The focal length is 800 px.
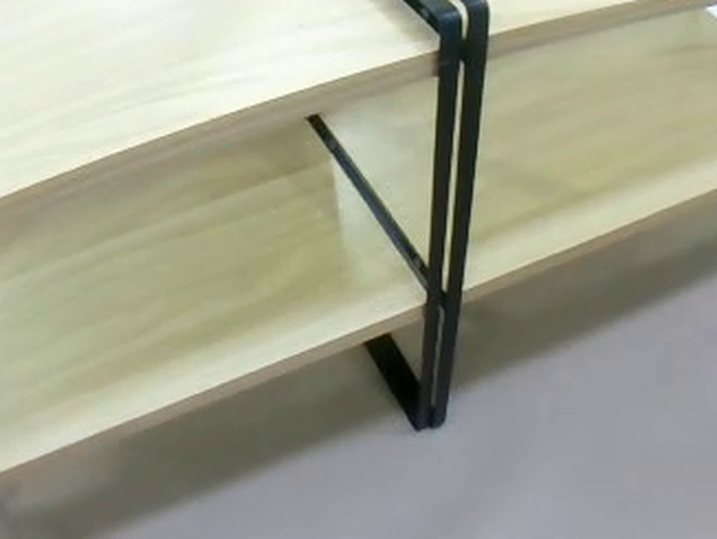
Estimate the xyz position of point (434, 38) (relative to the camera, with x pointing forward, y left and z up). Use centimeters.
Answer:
(34.6, -3.5, 10.3)

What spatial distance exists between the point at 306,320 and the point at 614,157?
0.257 metres

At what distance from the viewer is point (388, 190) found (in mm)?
540

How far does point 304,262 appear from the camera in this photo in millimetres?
502

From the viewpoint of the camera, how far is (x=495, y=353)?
644 mm

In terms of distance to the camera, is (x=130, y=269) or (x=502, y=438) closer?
(x=130, y=269)

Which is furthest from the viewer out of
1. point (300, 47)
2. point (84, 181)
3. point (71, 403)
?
point (71, 403)

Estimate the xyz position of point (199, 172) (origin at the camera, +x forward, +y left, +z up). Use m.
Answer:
(0.564, 0.113, 0.071)

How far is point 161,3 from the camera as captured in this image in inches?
14.76

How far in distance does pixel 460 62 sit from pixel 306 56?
0.067 m

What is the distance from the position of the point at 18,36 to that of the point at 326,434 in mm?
369

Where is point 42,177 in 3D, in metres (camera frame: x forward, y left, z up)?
(0.299, 0.124, 0.039)

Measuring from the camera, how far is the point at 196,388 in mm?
444

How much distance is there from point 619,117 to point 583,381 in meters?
0.210

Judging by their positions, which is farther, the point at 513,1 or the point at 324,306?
the point at 324,306

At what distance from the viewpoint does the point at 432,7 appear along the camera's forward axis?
1.102ft

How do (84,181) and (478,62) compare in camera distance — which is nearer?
(84,181)

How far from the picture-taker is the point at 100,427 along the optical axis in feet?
1.405

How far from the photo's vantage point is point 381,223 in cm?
52.3

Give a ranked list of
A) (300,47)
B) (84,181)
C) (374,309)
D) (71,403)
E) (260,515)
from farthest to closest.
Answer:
(260,515) > (374,309) > (71,403) > (300,47) > (84,181)

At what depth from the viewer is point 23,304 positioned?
48.9cm

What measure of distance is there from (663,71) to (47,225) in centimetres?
49.9

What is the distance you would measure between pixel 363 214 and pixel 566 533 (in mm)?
270
